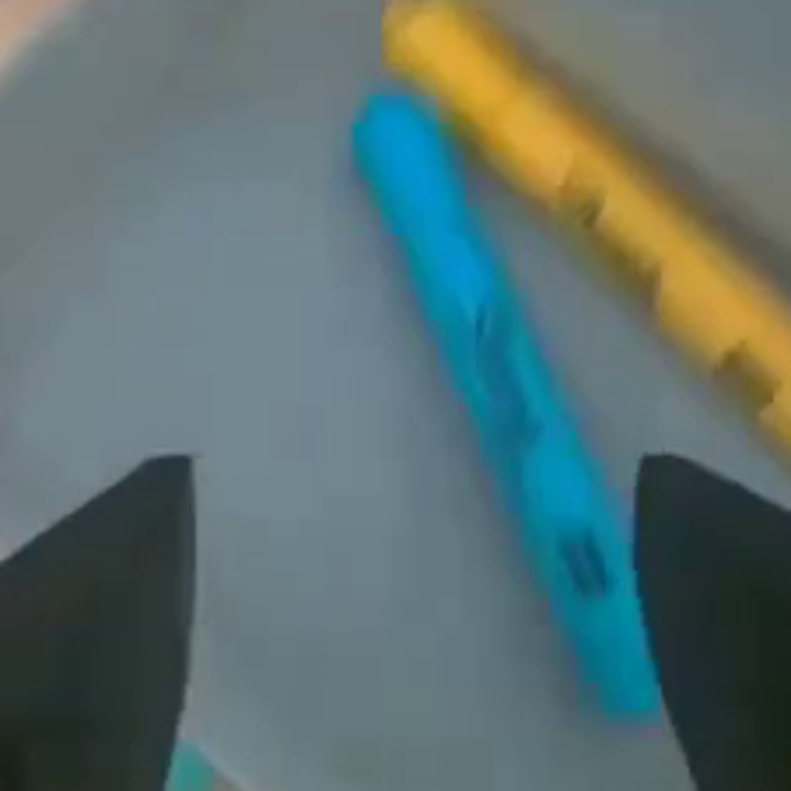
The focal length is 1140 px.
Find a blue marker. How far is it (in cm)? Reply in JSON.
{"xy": [509, 397], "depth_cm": 20.9}
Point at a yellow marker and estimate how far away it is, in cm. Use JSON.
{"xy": [638, 278], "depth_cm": 21.6}
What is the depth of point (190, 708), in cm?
20.6
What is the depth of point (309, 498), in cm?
21.7
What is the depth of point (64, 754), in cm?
6.6
